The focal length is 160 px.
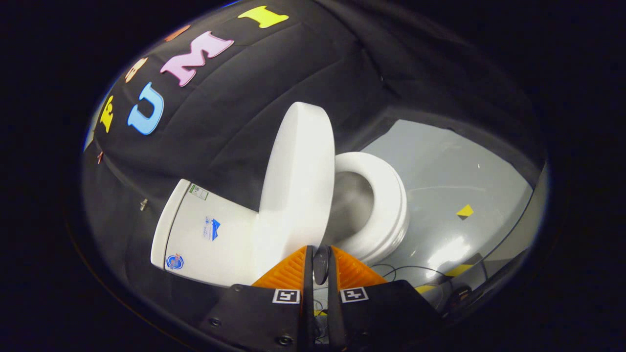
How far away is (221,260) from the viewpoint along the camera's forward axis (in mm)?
322

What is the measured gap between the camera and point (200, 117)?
57.7 centimetres

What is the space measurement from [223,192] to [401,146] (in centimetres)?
112.8

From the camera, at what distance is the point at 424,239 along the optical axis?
1.413 ft

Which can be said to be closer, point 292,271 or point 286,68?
point 292,271

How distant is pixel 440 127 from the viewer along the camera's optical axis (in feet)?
2.290

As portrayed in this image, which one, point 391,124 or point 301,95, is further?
point 391,124

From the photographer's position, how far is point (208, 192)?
455 millimetres

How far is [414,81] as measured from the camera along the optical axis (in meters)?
0.563

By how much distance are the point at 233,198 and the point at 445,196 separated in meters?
1.187

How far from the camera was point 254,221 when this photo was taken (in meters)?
0.507

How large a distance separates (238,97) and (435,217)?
100.9 cm

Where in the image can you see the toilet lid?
(298, 186)

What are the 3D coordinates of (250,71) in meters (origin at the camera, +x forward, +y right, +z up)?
(0.511, -0.307, 0.587)

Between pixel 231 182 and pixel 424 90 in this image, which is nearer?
pixel 424 90

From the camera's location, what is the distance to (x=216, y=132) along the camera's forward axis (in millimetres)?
664

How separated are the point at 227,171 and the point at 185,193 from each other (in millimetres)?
495

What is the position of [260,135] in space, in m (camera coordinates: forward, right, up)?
(0.761, -0.292, 0.281)
